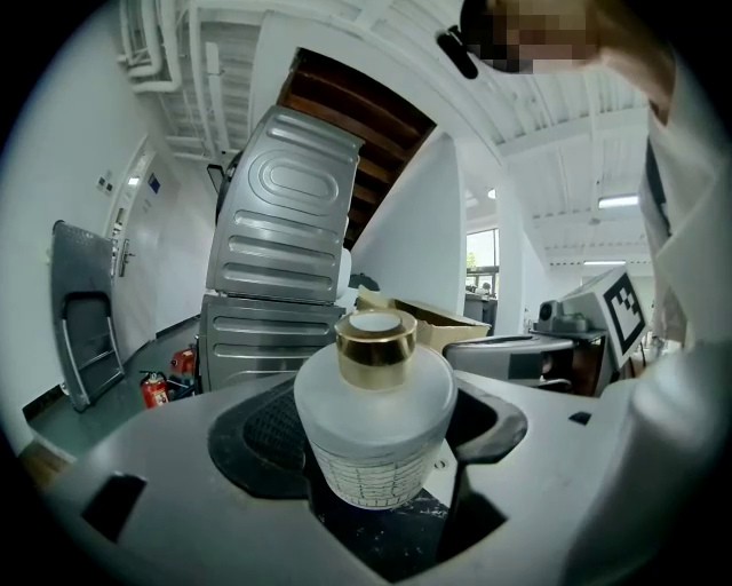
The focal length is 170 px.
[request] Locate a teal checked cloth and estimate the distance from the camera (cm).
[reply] Teal checked cloth not visible
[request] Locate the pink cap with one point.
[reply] Not found
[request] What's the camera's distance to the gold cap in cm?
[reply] 6.3 centimeters
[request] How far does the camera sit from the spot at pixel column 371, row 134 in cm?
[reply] 118.0 centimeters
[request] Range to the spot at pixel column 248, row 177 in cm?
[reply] 46.9 centimeters
